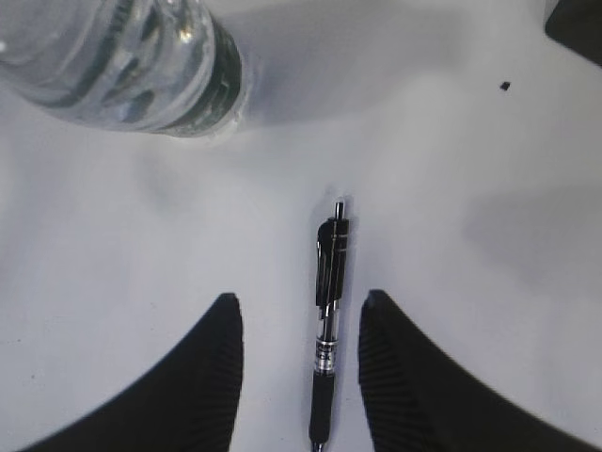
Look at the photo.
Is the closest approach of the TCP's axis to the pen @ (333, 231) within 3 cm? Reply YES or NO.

NO

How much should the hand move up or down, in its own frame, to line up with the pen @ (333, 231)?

3.7 cm down

